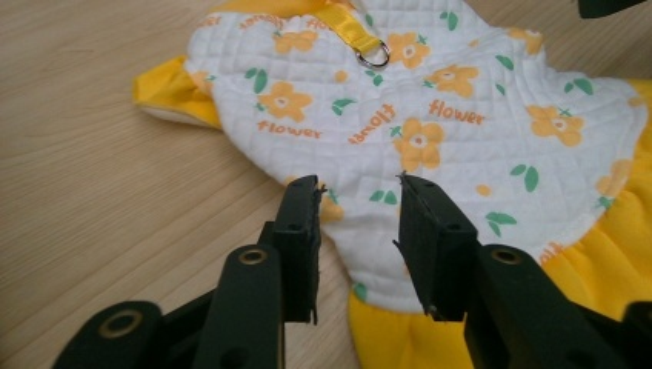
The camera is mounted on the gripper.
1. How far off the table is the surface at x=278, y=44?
Its height is 0.7 inches.
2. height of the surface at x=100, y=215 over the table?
Its height is 0.0 inches.
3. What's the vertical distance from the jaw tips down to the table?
The tips are 1.6 inches up.
